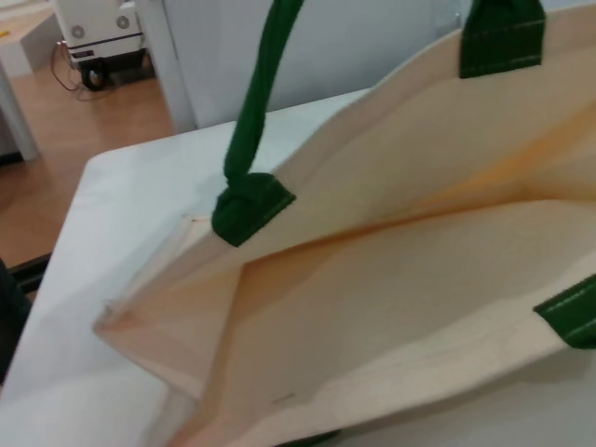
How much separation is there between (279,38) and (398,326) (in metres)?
0.174

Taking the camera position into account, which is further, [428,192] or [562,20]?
[428,192]

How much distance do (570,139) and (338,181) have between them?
163 millimetres

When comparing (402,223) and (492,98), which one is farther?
(402,223)

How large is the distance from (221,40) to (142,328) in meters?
0.549

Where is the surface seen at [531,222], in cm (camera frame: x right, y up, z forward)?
(15.4, 0.2, 38.6)

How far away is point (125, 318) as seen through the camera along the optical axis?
268 mm

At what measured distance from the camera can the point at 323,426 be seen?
0.274 meters

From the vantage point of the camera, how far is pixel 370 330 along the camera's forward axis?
33.3 centimetres

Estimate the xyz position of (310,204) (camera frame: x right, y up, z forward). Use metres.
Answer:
(0.004, 0.012, 0.321)

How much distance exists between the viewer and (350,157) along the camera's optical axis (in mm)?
300

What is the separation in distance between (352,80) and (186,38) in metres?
0.242

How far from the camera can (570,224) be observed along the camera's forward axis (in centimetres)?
37.1

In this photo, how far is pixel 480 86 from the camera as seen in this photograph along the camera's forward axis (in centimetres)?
29.3

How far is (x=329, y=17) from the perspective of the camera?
771mm

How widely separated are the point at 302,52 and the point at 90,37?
2.512 meters

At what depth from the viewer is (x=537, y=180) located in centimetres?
40.4

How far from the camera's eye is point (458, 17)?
819 mm

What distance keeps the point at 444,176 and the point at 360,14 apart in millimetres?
463

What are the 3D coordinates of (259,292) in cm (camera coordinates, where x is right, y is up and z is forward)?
(-3.1, -4.7, 38.8)
